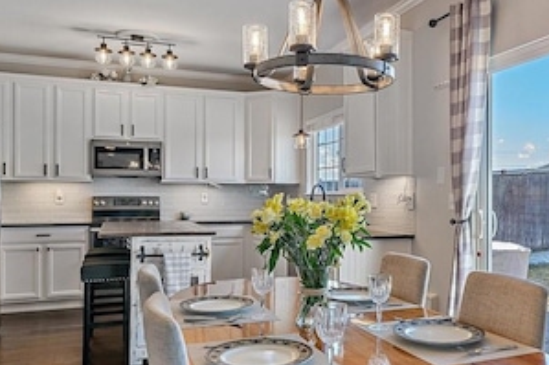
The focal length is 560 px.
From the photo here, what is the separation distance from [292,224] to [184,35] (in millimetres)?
4093

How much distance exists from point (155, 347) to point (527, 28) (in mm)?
2673

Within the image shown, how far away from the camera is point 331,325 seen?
134 centimetres

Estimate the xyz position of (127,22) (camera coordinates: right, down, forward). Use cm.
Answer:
(-126, -140, 520)

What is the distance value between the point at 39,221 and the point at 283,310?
479cm

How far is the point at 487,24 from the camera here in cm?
326

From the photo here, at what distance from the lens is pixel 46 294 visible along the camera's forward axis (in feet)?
19.2

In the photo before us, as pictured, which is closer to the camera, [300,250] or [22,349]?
[300,250]

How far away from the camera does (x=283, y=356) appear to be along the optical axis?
5.08 ft

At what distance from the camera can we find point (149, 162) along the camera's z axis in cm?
641

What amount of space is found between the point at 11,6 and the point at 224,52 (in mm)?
1987

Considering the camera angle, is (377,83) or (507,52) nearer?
(377,83)

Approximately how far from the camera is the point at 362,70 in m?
2.38

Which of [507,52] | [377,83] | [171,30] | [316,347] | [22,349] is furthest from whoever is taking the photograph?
[171,30]

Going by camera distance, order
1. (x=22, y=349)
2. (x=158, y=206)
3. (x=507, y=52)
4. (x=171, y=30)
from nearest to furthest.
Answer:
(x=507, y=52) < (x=22, y=349) < (x=171, y=30) < (x=158, y=206)

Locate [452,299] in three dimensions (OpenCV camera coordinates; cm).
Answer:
(114, 75, 343)

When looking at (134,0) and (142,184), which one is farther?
(142,184)

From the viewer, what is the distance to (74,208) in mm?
6428

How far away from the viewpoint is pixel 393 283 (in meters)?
2.62

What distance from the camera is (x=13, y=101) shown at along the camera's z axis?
5981 millimetres

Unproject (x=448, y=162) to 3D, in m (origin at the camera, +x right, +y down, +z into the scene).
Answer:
(1.19, -0.13, 3.68)

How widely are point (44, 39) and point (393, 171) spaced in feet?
12.1

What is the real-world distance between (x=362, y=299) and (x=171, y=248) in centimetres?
189
